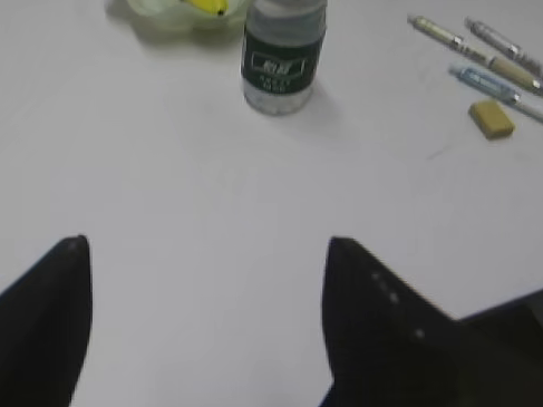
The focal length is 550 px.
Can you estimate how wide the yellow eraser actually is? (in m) roughly 0.023 meters
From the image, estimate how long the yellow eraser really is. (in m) roughly 0.035 meters
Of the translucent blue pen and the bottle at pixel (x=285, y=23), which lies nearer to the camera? the bottle
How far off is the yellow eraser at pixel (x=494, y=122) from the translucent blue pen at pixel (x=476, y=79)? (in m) roughly 0.054 meters
